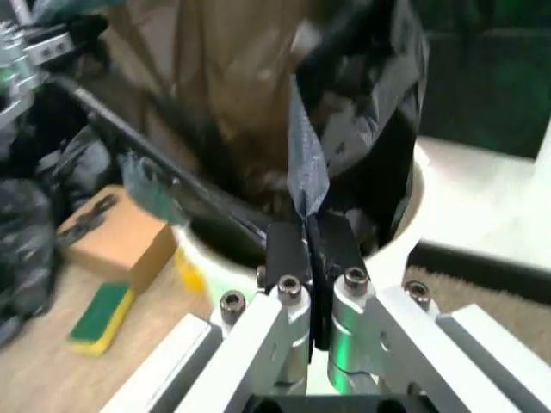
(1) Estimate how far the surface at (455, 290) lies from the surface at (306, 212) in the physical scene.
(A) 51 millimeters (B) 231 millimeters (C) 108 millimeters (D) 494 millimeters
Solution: D
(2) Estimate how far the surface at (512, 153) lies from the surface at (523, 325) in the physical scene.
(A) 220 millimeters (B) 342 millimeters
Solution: A
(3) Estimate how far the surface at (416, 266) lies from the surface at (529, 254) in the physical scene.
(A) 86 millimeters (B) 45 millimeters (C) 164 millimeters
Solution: C
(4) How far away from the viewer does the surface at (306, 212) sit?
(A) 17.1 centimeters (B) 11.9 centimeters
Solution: B
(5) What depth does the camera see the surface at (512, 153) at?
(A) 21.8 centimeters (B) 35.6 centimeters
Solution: B
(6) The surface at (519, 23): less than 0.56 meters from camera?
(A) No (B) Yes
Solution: B
